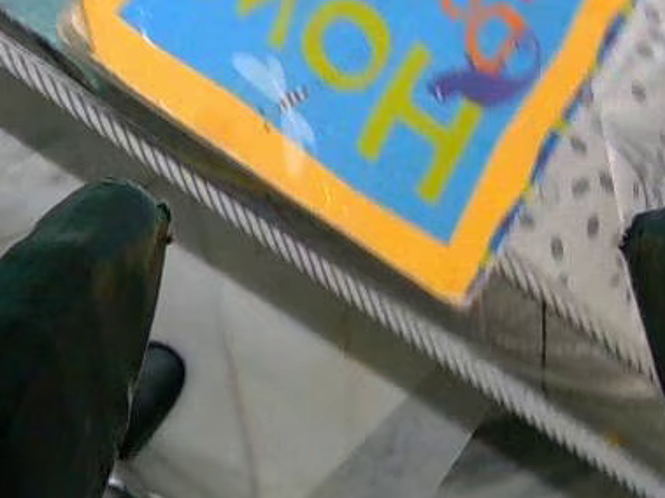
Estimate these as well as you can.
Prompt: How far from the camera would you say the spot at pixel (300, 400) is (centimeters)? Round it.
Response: Maybe 66 centimeters.

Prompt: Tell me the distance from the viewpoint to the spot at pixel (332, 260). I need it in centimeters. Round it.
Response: 27 centimeters or so.

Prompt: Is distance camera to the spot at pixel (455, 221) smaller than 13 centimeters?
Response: no

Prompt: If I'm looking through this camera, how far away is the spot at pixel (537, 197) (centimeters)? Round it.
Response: Maybe 24 centimeters.

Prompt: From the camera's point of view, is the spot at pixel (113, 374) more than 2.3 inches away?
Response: yes

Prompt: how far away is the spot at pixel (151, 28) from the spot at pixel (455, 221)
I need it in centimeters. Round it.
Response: Around 11 centimeters, point to point.

